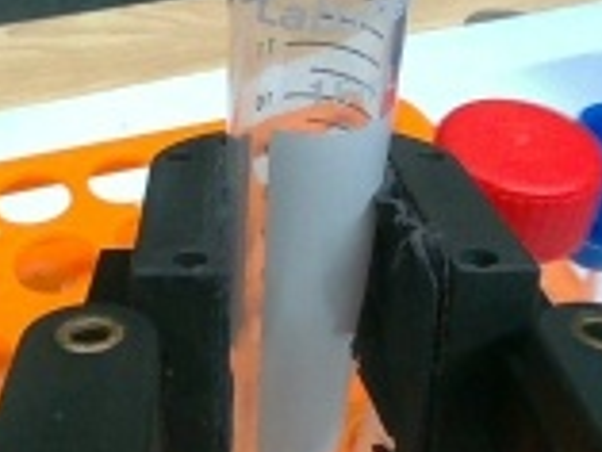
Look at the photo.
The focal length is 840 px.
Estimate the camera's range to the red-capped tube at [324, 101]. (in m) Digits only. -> 0.069
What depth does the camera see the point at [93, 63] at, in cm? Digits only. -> 35.9
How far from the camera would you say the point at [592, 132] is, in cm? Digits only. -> 11.5
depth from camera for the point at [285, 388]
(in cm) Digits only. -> 9.4
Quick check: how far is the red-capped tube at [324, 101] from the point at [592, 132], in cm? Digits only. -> 5.9
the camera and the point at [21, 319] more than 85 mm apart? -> yes
